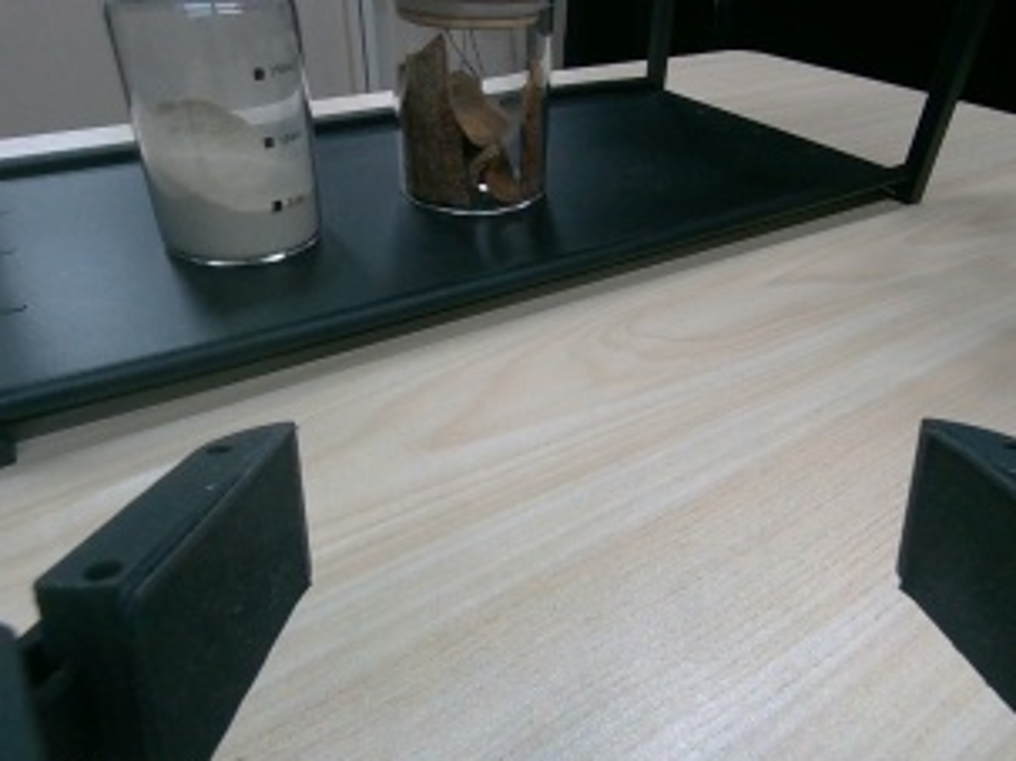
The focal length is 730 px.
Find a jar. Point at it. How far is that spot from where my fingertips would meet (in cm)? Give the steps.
Where the fingertips would meet: pixel (607, 450), depth ≈ 11.4 cm
Jar: pixel (474, 41), depth ≈ 26.4 cm
Forward = object depth - fingertip depth = 26.4 - 11.4 = 15.0 cm
Right of the fingertips ≈ -3.6 cm
Down from the fingertips ≈ -13.9 cm
Total distance = √(forward² + right² + down²) = √(15.0² + (-3.6)² + (-13.9)²) = 20.8 cm
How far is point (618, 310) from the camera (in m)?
0.262
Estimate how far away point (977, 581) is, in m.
0.085
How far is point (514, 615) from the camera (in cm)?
15.4
